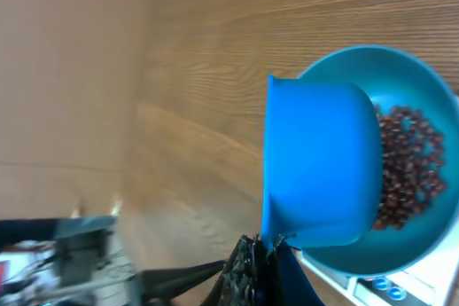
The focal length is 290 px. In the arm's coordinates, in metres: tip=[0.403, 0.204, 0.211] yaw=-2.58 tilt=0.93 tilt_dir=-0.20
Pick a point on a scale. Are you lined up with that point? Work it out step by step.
Scale: at (416, 288)
Spot straight below the gripper: (428, 221)
Error right in the picture: about -0.023 m
Error up in the picture: about -0.059 m
Picture right, in the arm's axes = (cos(yaw), sin(yaw)) = (cos(-2.58), sin(-2.58)) = (-0.846, -0.533)
Picture up, in the arm's axes = (-sin(yaw), cos(yaw)) = (0.533, -0.846)
Move = error right * picture right + error up * picture up = -0.023 * (-0.846, -0.533) + (-0.059) * (0.533, -0.846) = (-0.012, 0.062) m
Target = tip + move = (0.403, 0.204) + (-0.012, 0.062) = (0.391, 0.266) m
Distance to move = sqrt((-0.012)^2 + 0.062^2) = 0.063 m
Lined up (within 0.02 m)? 0.063 >= 0.02, so no
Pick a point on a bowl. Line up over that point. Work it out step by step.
Bowl: at (398, 80)
Spot straight below the gripper: (428, 221)
Error right in the picture: about -0.010 m
Error up in the picture: about 0.110 m
Picture right, in the arm's axes = (cos(yaw), sin(yaw)) = (cos(-2.58), sin(-2.58)) = (-0.846, -0.533)
Picture up, in the arm's axes = (-sin(yaw), cos(yaw)) = (0.533, -0.846)
Move = error right * picture right + error up * picture up = -0.010 * (-0.846, -0.533) + 0.110 * (0.533, -0.846) = (0.067, -0.088) m
Target = tip + move = (0.403, 0.204) + (0.067, -0.088) = (0.470, 0.116) m
Distance to move = sqrt(0.067^2 + (-0.088)^2) = 0.111 m
Lined up to begin with (within 0.02 m)? 0.111 >= 0.02, so no
